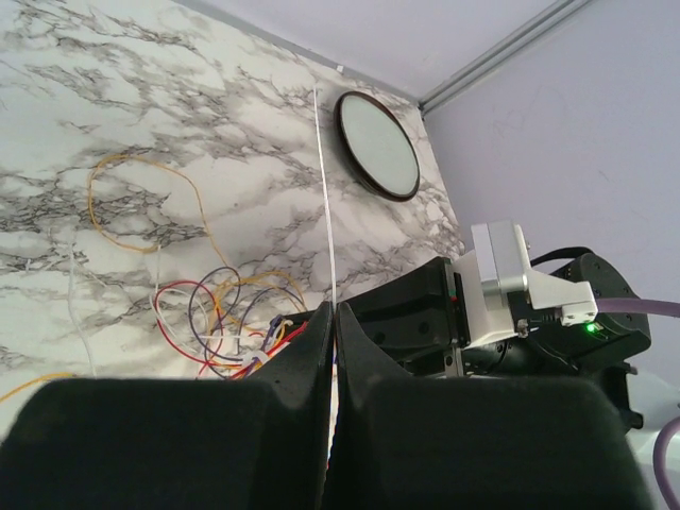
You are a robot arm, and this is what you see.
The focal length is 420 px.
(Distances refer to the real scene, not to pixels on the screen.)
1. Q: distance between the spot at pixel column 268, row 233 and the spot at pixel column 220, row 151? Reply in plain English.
The distance is about 11.2 cm.
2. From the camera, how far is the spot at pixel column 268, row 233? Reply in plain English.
It's roughly 50.0 cm from the lens.
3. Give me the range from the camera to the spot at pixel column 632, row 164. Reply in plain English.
Maybe 70.5 cm.
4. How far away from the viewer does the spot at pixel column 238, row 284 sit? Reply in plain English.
Looks like 44.8 cm.
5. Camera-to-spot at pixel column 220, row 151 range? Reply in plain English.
49.2 cm, roughly.
